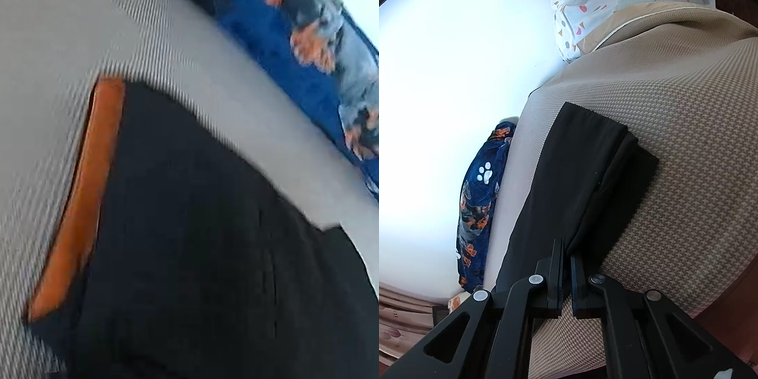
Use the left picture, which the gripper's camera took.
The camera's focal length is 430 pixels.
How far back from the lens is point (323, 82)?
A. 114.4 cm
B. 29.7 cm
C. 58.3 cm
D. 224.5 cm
C. 58.3 cm
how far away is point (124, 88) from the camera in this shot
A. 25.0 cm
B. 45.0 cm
A. 25.0 cm
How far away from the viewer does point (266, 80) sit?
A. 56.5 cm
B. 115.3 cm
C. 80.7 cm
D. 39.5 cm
A. 56.5 cm
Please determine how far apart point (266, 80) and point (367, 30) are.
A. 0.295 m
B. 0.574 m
A. 0.295 m
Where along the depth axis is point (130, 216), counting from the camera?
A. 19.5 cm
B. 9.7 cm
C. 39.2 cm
A. 19.5 cm
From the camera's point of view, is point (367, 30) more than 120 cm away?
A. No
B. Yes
A. No
